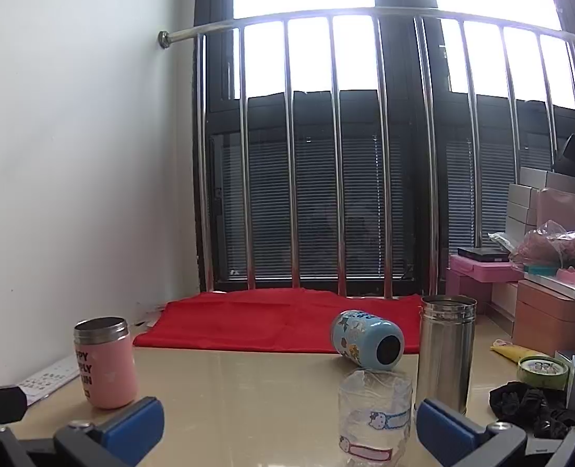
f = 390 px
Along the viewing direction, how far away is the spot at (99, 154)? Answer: 0.815 metres
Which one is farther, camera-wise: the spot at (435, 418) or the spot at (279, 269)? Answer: the spot at (279, 269)
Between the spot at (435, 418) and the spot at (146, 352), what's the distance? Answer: 0.684 metres
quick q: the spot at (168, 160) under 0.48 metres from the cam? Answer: no
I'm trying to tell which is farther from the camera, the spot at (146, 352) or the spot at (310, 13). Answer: the spot at (310, 13)
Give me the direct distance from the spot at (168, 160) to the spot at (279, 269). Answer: 0.487 metres
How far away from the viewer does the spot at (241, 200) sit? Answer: 1.167 metres
